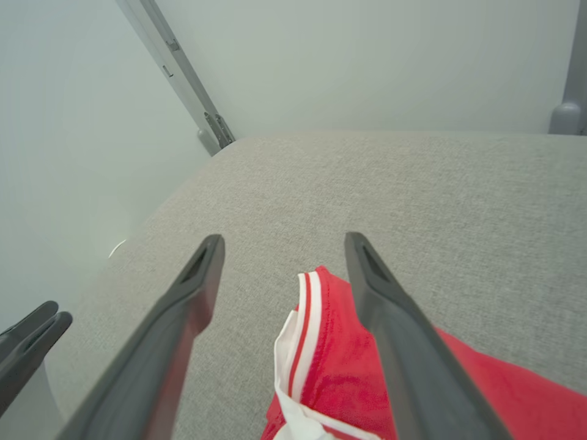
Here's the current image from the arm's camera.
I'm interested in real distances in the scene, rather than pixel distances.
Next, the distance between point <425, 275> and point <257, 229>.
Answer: Around 18.5 centimetres.
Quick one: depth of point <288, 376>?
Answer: Around 19.5 centimetres.
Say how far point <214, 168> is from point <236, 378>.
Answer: Around 37.1 centimetres.
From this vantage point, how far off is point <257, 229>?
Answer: Around 35.1 centimetres.
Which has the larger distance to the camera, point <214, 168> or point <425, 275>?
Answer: Point <214, 168>.
